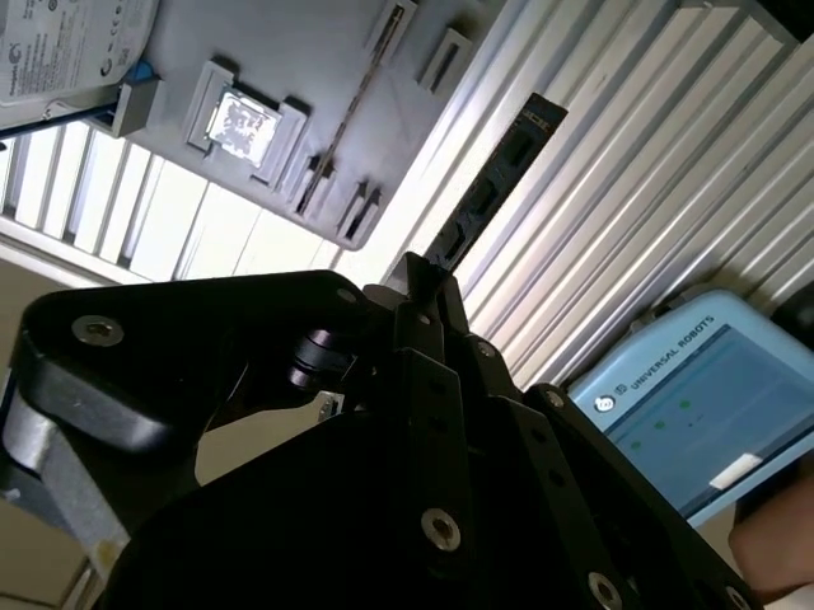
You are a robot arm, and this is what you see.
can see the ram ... yes
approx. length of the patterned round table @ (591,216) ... no patterned round table in this image
